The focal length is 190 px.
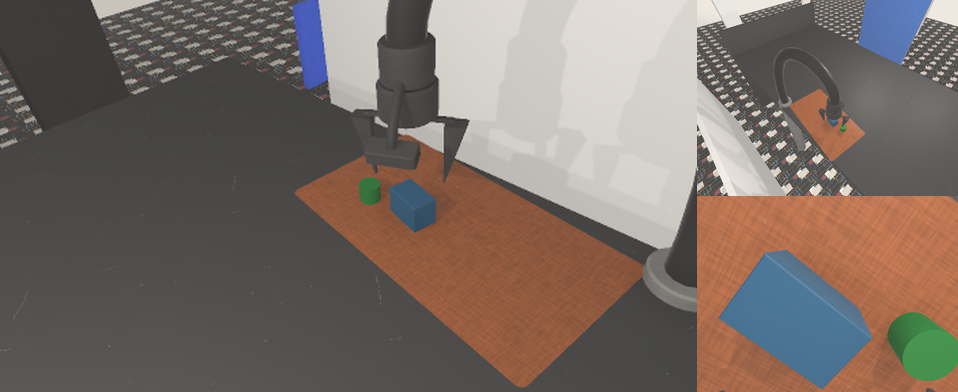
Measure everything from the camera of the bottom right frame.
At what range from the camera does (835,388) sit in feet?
0.504

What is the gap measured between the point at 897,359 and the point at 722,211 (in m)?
0.161

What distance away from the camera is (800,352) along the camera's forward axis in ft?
0.306

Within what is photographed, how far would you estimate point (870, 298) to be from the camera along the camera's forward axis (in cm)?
13.4

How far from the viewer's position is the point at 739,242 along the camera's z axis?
12.5 cm

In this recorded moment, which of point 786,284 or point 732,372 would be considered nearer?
point 786,284

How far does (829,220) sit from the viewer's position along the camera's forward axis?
0.398 feet

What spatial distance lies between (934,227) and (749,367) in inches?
6.57

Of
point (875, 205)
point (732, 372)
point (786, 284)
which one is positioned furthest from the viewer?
point (732, 372)

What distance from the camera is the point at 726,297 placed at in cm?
13.5

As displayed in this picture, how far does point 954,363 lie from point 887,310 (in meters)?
0.050

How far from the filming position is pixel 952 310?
0.136 m

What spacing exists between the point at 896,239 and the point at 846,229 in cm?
3.4

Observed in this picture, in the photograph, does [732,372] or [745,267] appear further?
[732,372]

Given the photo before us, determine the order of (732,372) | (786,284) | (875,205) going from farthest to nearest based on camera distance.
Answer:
(732,372), (875,205), (786,284)

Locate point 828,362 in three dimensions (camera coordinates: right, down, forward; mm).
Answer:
(0, 34, 95)

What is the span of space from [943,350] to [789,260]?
0.339 ft

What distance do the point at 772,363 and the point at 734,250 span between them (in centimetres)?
8.8

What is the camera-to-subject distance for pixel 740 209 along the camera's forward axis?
4.72 inches

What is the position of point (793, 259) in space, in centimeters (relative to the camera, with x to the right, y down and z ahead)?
(-2.0, -2.1, 11.4)

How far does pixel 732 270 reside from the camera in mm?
130

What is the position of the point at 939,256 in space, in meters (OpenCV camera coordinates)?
(0.075, -0.025, 0.127)
